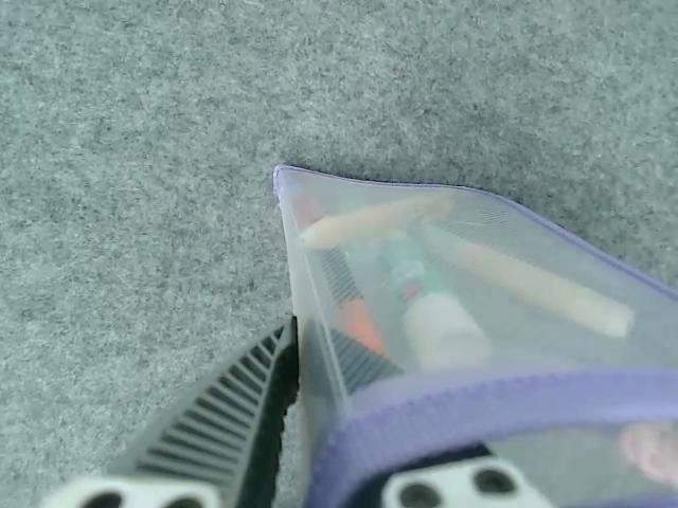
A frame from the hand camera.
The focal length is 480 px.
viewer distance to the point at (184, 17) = 27 centimeters
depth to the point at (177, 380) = 26 centimeters
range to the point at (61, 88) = 26 centimeters
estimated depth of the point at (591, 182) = 29 centimeters
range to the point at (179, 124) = 26 centimeters
